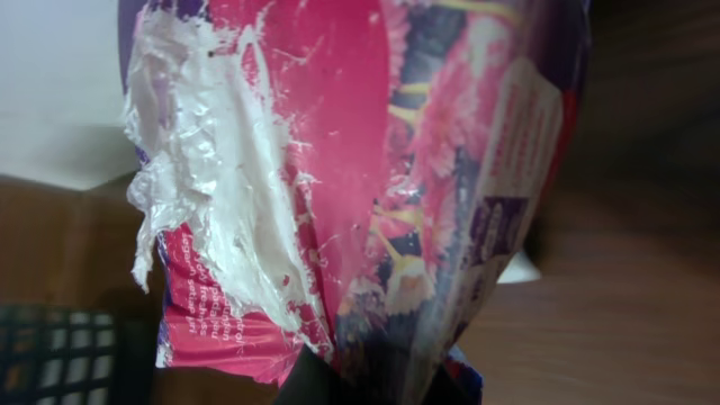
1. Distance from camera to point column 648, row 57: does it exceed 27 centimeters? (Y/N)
N
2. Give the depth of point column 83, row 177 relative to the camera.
Approximately 62.8 centimeters
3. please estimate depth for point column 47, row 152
Approximately 49.9 centimeters
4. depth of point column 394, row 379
Approximately 5.9 centimeters
